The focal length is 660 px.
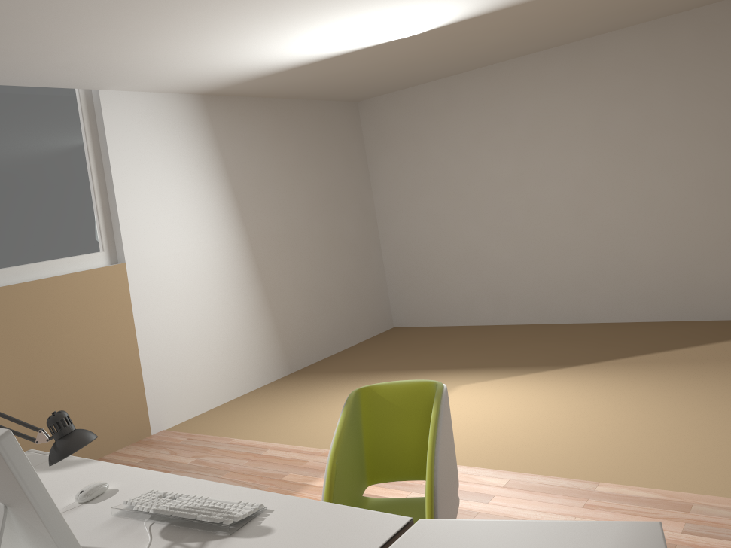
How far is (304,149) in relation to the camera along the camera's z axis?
6.69 m

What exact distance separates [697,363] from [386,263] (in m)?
3.66

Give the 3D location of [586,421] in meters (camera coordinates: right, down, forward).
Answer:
(1.29, 0.85, 4.01)

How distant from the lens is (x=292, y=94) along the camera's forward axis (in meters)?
6.34

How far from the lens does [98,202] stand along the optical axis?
194 inches

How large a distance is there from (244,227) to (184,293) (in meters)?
0.88

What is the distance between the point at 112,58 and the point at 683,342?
464cm

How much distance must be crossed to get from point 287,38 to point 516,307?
12.4ft

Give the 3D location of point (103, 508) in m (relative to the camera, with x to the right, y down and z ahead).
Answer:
(-0.77, 0.69, 2.06)

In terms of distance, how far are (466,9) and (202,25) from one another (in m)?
1.73

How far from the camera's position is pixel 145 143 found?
17.0 feet

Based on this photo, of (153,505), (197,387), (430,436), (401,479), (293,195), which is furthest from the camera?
(293,195)

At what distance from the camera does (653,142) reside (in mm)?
5733

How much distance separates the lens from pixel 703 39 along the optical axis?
5.33m

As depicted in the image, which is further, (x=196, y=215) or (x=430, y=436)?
(x=196, y=215)

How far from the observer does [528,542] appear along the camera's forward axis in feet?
4.90

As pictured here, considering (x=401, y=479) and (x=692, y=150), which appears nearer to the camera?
(x=401, y=479)

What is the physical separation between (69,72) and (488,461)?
11.6ft

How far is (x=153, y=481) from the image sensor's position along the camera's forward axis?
2.21 meters

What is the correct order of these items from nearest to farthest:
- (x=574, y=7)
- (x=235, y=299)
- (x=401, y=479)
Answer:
1. (x=401, y=479)
2. (x=574, y=7)
3. (x=235, y=299)

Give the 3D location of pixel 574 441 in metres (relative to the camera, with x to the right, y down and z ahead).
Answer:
(1.13, 0.90, 3.75)

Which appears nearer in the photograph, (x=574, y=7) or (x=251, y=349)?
(x=574, y=7)

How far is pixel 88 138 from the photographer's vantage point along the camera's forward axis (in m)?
4.89
